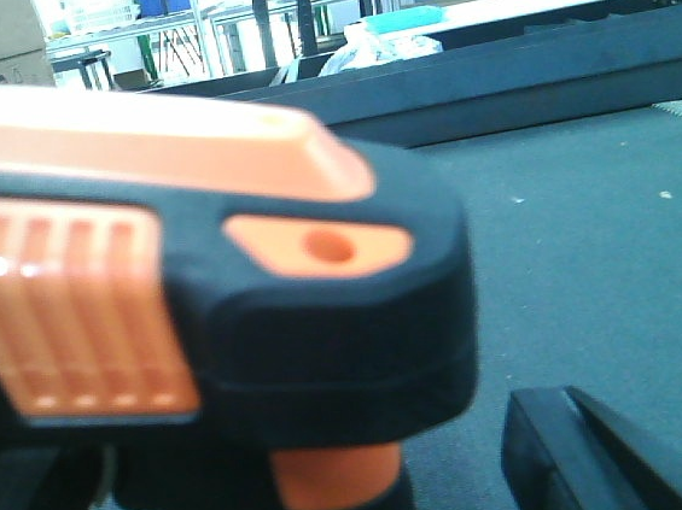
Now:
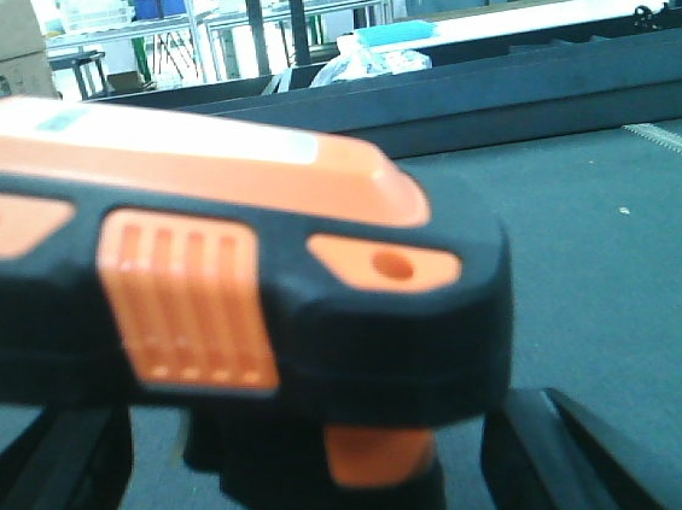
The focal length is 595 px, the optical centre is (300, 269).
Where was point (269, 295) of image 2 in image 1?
moved
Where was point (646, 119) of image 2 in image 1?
[678, 97]
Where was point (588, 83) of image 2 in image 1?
[616, 60]
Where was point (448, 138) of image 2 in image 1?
[467, 123]
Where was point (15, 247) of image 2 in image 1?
out of view
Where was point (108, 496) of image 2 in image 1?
on the gripper
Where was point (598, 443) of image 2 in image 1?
on the gripper
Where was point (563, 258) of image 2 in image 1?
[602, 250]
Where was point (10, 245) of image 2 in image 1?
out of view
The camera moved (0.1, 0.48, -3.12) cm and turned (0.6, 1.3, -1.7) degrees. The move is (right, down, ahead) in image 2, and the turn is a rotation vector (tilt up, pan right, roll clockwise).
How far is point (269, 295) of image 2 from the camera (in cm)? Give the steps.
Match in image 1: it moved, so can't triangulate
Depth by eye ≈ 6.8 cm
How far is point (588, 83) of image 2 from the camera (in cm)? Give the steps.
Match in image 1: (616, 60)
Lens distortion: small
With the camera's turn undone = (616, 60) rotated by (-0.6, -1.3, 1.7) degrees = (604, 78)
Shift in x = 604 − 588 = 16 px
Pixels from centre = 604 − 300 = 304 px
Depth = (focal length × move right − pixels from centre × move ahead) / shift = (595 × 0.1 − 304 × (-3.12)) / 16 = (59.5 − (-948.48)) / 16 = 1007.98 / 16 = 63.0 cm
